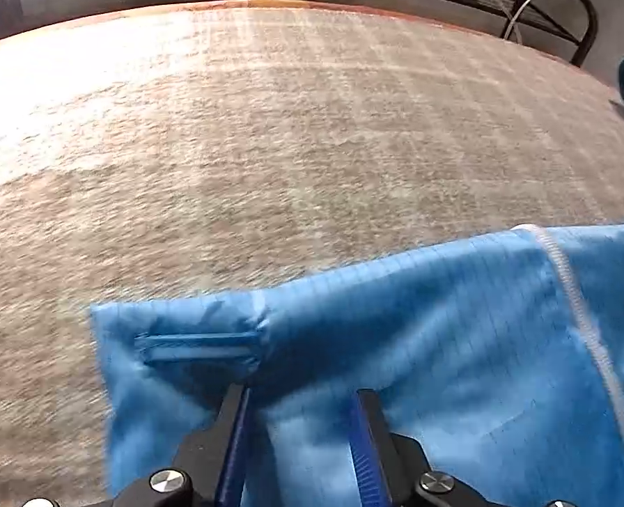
Kindly provide the distance between the worktop at [150, 166] and the blue garment at [430, 381].
Answer: around 162 millimetres
If I drew a straight line from the point at [574, 154] to the point at [614, 256], how long would it be?
Answer: around 150 millimetres
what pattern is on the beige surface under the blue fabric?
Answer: It has a faint plaid pattern of pale crossing lines.
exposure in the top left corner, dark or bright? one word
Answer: Bright
What's nearer the camera in this picture, the blue garment at [430, 381] or the worktop at [150, 166]?
Answer: the blue garment
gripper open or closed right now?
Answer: The gripper is open, with a gap between its fingers.
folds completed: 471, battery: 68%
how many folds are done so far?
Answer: 471 folds
Estimate the real-world distance between the point at [597, 85] and the point at [297, 186].
Answer: around 492 millimetres
